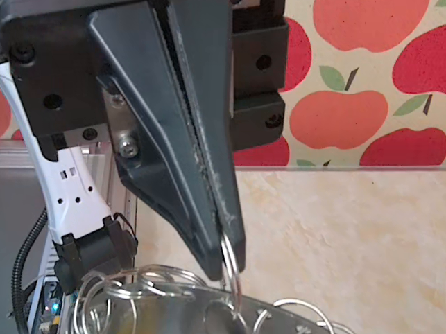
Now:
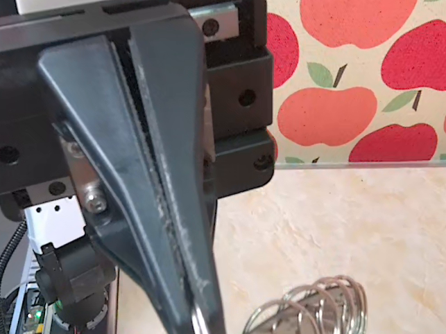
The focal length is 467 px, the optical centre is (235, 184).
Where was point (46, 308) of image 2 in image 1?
[63, 299]
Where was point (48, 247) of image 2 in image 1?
[68, 237]
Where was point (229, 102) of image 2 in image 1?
[248, 66]
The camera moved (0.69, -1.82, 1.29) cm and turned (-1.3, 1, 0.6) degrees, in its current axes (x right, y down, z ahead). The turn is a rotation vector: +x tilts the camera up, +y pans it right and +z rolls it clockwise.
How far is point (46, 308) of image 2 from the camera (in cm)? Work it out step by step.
In image 1: (63, 299)
Lens distortion: small, but non-square pixels can throw off triangulation
Estimated depth ≈ 61.3 cm
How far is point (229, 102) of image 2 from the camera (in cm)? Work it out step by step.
In image 1: (248, 66)
Lens distortion: small, but non-square pixels can throw off triangulation
Estimated depth ≈ 16.9 cm
